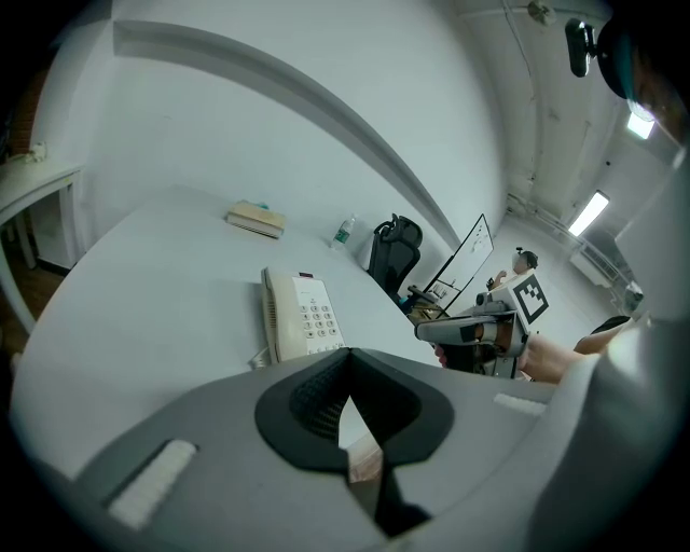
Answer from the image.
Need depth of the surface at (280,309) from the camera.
About 26.2 cm.
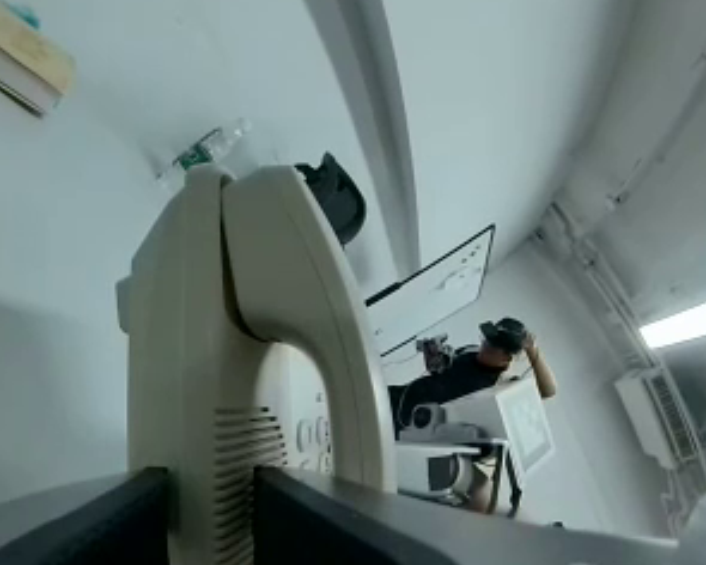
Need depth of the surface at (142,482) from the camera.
About 8.0 cm.
